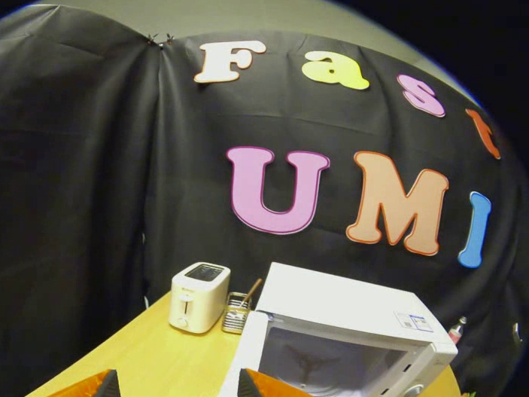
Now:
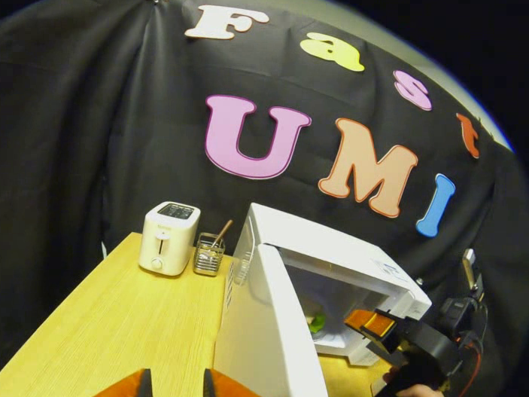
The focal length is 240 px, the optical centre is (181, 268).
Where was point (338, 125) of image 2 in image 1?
[358, 160]
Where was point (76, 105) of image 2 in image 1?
[106, 173]
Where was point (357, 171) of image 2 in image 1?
[385, 210]
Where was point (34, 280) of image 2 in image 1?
[76, 329]
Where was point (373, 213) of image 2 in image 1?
[410, 254]
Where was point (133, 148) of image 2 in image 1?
[167, 210]
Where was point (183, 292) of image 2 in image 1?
[207, 348]
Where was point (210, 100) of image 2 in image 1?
[230, 153]
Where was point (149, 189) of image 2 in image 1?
[185, 249]
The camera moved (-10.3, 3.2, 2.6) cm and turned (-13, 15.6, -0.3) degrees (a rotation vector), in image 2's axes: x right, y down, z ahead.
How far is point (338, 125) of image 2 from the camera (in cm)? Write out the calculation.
In image 1: (358, 160)
Lens distortion: too large to triangulate
Depth by eye ≈ 47.1 cm
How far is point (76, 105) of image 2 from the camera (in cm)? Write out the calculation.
In image 1: (106, 173)
Lens distortion: too large to triangulate
Depth by eye ≈ 45.6 cm
